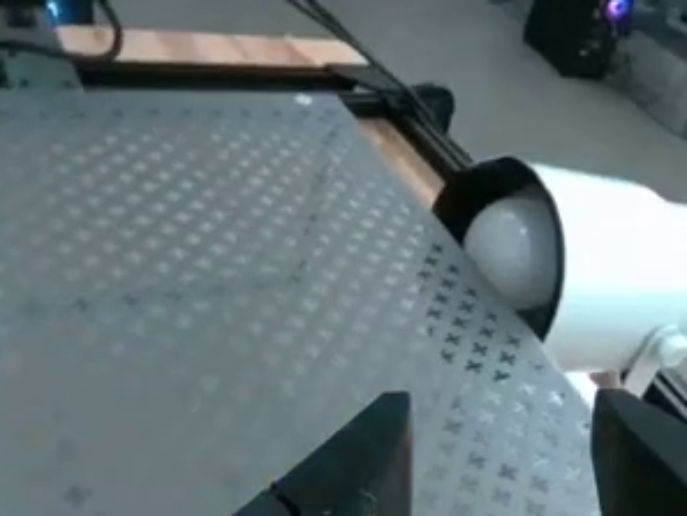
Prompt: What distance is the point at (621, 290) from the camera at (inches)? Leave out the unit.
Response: 13.3

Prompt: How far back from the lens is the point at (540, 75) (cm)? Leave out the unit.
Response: 344.2

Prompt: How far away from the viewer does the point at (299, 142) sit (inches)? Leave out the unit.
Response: 15.7

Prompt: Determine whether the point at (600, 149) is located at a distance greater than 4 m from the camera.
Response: No.

